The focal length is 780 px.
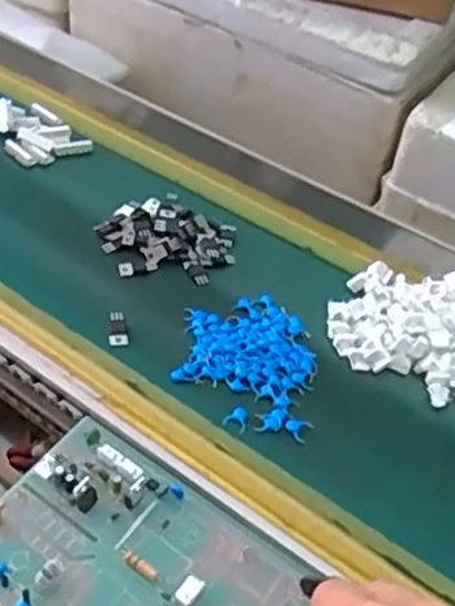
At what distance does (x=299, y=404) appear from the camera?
0.42m

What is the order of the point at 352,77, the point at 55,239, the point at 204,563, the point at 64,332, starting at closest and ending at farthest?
the point at 204,563, the point at 64,332, the point at 55,239, the point at 352,77

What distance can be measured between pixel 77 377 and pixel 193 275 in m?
0.10

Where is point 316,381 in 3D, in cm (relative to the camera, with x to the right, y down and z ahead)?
(4.7, 4.2, 42.9)

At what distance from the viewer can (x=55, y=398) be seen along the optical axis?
0.42 meters

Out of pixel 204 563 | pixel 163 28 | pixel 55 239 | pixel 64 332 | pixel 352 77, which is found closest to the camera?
pixel 204 563

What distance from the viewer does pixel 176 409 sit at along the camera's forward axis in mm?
406

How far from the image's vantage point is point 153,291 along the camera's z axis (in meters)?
0.46

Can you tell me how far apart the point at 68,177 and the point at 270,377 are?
0.21 metres

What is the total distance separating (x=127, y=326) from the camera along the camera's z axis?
435 millimetres

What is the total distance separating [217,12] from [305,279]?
239 millimetres

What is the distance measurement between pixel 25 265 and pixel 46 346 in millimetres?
81

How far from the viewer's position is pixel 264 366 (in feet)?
1.40

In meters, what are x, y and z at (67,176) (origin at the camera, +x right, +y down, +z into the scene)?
(-0.112, -0.088, 0.532)

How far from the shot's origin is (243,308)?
1.502ft

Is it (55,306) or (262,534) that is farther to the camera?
(55,306)

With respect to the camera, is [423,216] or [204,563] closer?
[204,563]

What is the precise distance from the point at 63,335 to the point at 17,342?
27mm

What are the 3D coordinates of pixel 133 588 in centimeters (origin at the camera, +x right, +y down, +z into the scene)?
(-4.2, 12.8, 35.2)

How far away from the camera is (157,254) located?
473mm

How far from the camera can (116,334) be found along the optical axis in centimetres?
43.1

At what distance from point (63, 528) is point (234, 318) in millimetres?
153

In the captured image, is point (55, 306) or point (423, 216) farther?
point (423, 216)
